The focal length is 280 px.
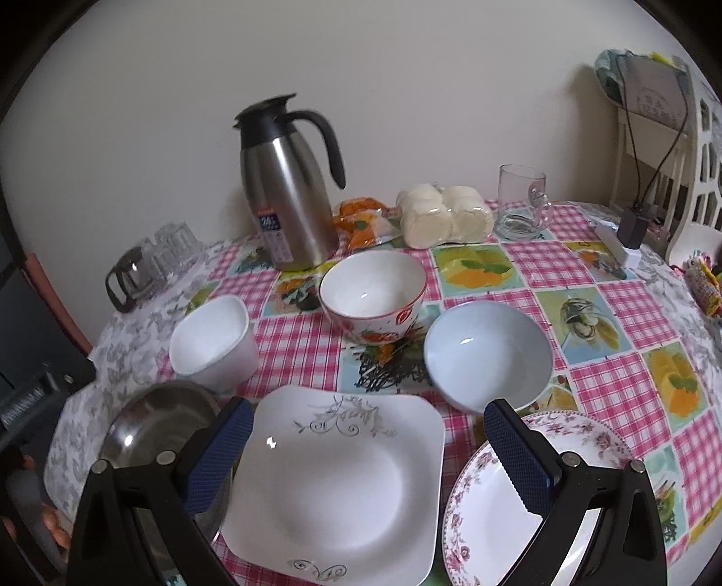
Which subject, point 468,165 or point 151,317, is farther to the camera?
point 468,165

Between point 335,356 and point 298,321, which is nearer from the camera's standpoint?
point 335,356

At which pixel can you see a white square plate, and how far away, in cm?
(333, 487), 19.8 cm

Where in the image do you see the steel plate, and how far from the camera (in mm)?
(157,419), 263 mm

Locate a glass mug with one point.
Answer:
(523, 208)

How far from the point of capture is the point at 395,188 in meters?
0.541

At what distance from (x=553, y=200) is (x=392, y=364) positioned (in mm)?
599

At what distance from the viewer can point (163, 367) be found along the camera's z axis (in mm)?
334

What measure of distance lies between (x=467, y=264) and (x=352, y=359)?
0.213 m

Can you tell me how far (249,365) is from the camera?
0.290m

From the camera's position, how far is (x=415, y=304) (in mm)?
259

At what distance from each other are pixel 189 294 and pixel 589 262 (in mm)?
720

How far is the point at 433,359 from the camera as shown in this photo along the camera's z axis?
228 mm

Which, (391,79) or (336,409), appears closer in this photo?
(336,409)

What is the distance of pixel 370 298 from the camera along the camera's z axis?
342 millimetres

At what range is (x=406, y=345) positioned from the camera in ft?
0.980

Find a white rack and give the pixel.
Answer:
[668,135]

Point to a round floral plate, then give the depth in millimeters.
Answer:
(501,501), 163 millimeters

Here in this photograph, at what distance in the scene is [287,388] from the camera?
24.6 centimetres

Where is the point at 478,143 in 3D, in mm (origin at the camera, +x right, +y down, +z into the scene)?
(235, -365, 461)

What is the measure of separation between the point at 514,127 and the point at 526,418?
57.3 cm

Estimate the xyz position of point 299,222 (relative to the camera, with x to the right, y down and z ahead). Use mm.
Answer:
(-97, -141, 384)

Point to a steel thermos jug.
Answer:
(288, 189)
